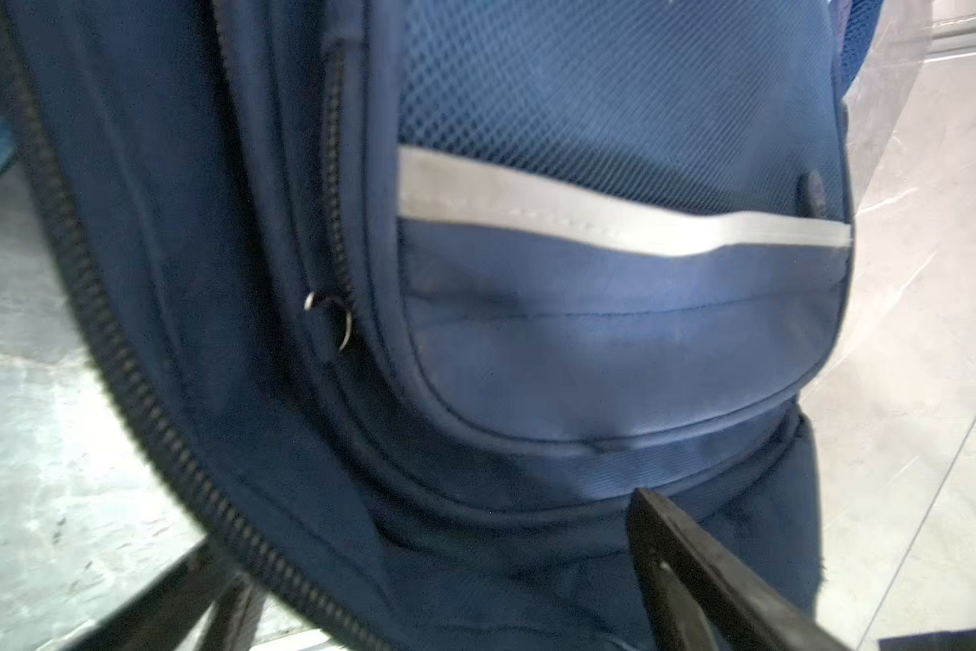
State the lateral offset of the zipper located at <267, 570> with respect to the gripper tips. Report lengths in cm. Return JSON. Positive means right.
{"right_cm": -3.3}

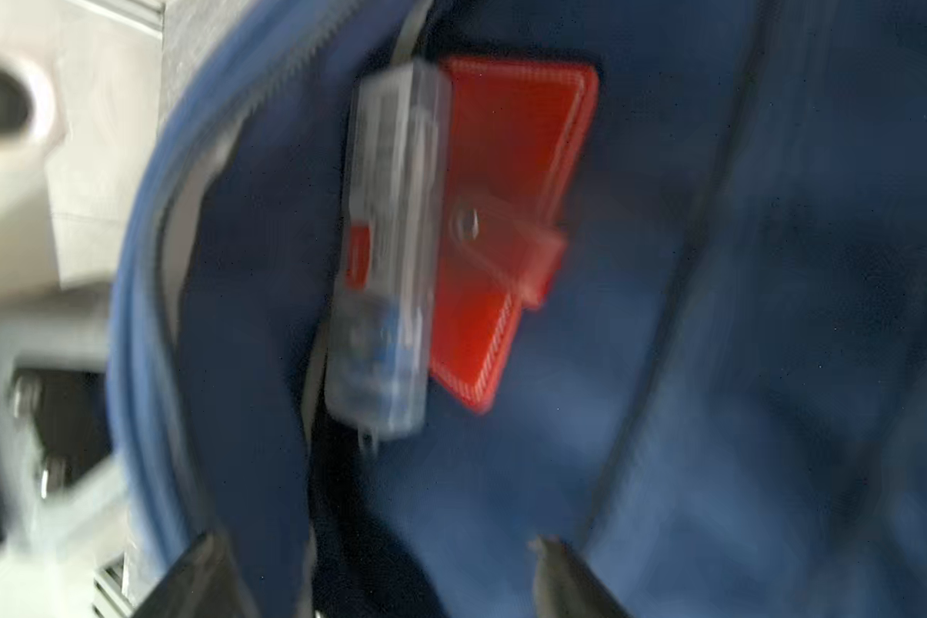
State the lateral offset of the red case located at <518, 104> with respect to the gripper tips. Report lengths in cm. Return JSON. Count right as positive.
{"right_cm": 3.9}

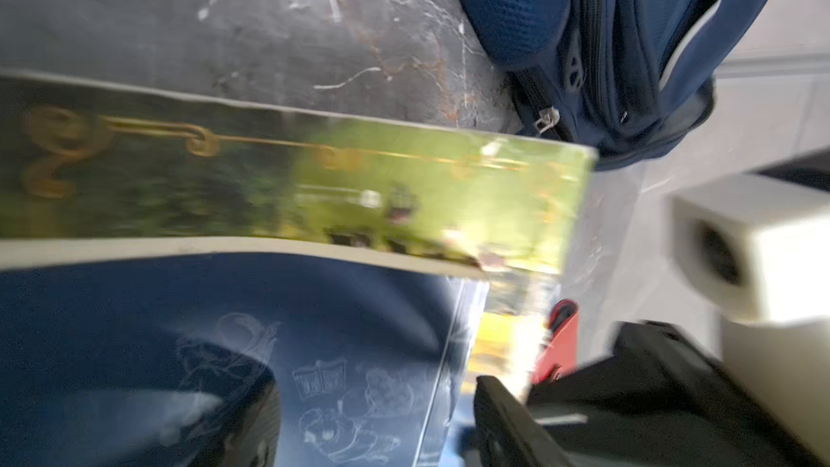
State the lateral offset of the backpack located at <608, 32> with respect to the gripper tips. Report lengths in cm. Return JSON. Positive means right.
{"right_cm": 12.4}

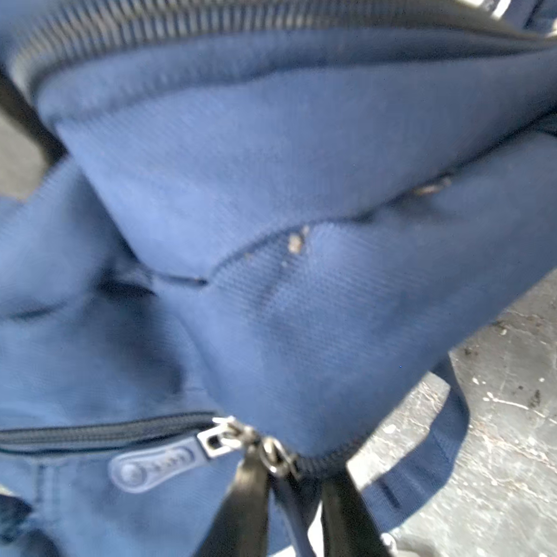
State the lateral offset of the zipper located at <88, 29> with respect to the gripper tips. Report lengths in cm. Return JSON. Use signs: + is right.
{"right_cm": -3.3}

